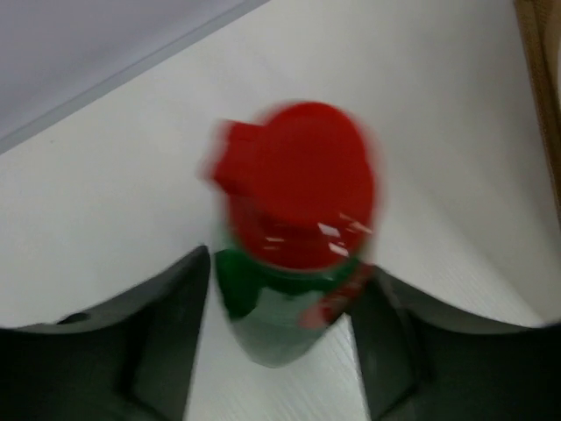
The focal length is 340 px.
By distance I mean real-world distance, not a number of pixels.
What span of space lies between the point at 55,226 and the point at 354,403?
249 millimetres

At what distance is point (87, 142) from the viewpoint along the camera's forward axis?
0.28 meters

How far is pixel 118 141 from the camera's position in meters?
0.28

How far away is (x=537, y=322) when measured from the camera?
0.773 feet

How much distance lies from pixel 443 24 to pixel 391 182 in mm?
166

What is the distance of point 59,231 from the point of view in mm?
254

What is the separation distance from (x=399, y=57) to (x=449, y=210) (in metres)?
0.14

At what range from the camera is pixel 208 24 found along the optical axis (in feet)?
1.02

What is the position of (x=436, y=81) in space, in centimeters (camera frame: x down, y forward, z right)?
(-11.3, 29.0, 13.2)

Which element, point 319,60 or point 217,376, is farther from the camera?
point 319,60

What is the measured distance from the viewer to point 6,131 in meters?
0.28

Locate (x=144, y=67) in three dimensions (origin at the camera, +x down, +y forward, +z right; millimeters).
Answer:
(-129, 298, -121)

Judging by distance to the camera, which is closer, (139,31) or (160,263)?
(160,263)

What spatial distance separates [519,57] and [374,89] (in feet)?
0.44

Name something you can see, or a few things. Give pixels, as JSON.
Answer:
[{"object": "green bottle", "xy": [282, 320]}]

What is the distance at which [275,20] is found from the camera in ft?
1.01

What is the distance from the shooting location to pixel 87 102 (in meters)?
0.29

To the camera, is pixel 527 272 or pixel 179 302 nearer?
pixel 179 302
